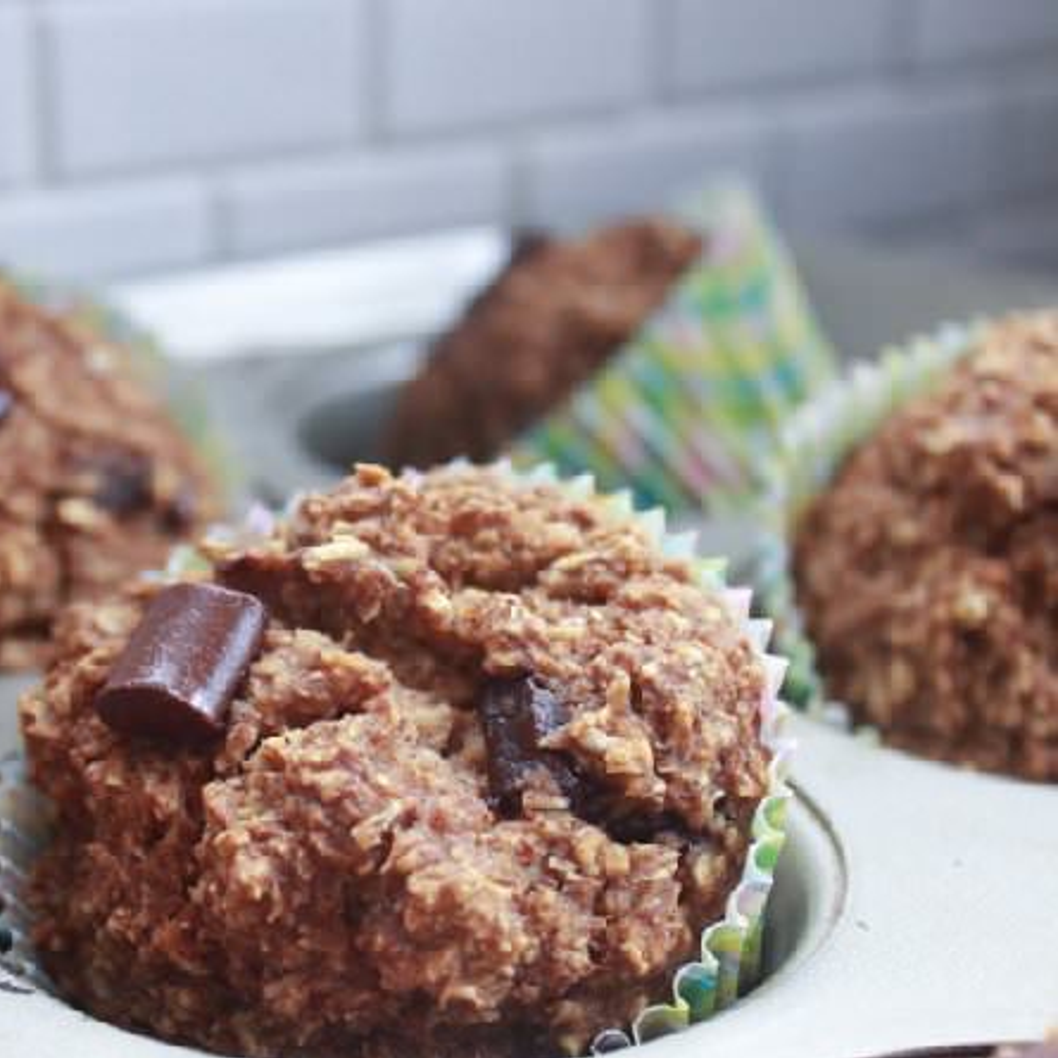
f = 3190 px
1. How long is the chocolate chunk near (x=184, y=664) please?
Roughly 15 millimetres.
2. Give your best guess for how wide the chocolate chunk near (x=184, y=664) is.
Roughly 10 millimetres.
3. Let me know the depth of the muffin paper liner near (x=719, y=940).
Roughly 256 millimetres.
